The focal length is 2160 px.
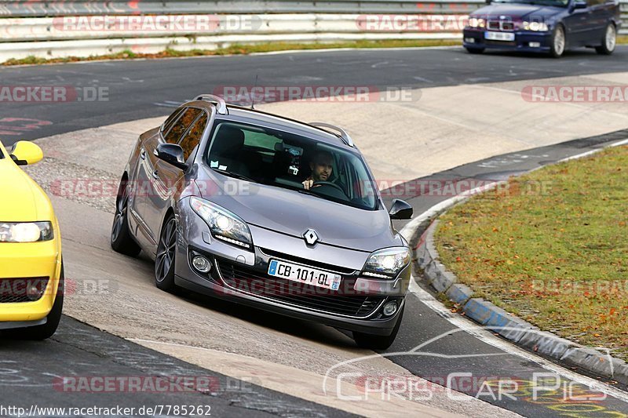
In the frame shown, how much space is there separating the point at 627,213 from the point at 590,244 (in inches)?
125

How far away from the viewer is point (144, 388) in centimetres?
1161

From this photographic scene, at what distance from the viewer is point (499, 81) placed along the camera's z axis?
4712 centimetres

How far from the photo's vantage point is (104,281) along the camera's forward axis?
16.4 metres

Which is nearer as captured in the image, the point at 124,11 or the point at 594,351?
the point at 594,351

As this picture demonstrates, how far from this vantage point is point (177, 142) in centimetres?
1953

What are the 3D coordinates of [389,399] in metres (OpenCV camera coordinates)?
(0.47, 1.19, 13.44)

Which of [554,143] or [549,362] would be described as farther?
[554,143]

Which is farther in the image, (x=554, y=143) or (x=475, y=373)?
(x=554, y=143)

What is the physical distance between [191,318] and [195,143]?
12.1 ft

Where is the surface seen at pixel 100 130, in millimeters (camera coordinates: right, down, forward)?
(-3131, -1153, 31734)

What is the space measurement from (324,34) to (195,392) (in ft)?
153

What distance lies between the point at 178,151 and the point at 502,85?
28.5 m

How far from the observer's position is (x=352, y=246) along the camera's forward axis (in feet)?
53.6

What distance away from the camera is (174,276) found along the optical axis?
1666 centimetres

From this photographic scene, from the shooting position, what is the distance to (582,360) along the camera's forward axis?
1717 centimetres

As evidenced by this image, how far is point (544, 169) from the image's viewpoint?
3325 cm

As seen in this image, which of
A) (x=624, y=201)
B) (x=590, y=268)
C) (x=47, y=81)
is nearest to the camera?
(x=590, y=268)

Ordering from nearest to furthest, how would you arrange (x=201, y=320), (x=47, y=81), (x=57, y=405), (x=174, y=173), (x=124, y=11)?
(x=57, y=405) < (x=201, y=320) < (x=174, y=173) < (x=47, y=81) < (x=124, y=11)

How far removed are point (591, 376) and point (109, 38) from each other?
1211 inches

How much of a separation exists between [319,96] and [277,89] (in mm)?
1018

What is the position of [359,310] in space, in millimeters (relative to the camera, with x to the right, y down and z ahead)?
(343, 776, 16437)

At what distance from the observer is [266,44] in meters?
54.8
